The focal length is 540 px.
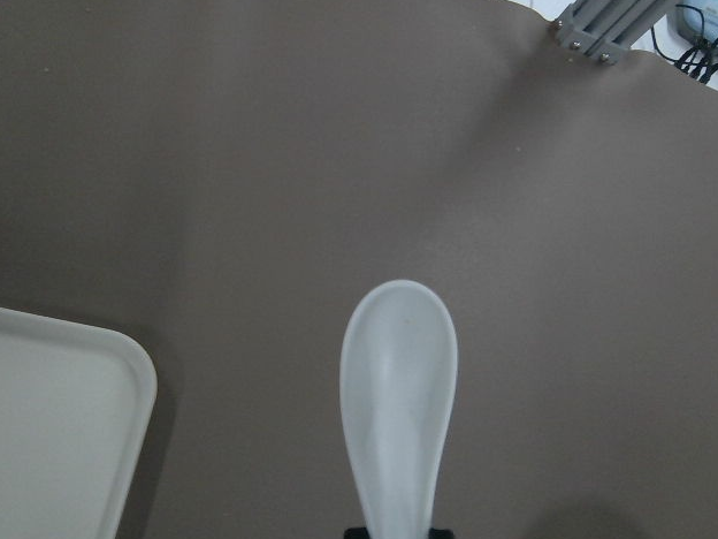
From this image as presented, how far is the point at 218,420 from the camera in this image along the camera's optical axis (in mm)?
314

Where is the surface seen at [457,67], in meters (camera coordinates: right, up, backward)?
(0.084, 0.173, -0.459)

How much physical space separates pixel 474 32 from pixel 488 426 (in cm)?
33.9

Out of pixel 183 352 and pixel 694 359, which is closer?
pixel 183 352

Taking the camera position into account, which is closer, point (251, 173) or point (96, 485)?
point (96, 485)

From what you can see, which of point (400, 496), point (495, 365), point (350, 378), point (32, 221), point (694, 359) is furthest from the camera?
point (694, 359)

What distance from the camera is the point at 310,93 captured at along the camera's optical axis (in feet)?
1.332

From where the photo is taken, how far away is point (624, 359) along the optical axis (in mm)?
415

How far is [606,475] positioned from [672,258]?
0.665 ft

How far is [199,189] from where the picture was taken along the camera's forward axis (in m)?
0.356

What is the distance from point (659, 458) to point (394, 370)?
0.323 metres

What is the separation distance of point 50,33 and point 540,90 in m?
0.389

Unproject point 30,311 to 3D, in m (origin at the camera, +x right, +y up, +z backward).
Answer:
(-0.186, -0.024, -0.303)

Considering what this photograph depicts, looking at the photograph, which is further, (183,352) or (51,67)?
(51,67)

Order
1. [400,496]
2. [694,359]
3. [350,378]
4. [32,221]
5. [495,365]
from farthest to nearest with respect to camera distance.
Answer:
[694,359] > [495,365] > [32,221] > [350,378] > [400,496]

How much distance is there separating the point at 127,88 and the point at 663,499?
0.478 m

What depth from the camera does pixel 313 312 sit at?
13.88 inches

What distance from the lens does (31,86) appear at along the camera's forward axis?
34.4cm

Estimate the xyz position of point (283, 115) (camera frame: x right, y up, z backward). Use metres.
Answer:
(-0.055, 0.112, -0.393)

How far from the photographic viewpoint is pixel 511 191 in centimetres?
43.5

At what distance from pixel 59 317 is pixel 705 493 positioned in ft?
1.529

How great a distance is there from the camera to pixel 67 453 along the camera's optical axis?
28.4 centimetres

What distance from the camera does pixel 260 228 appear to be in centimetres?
36.0
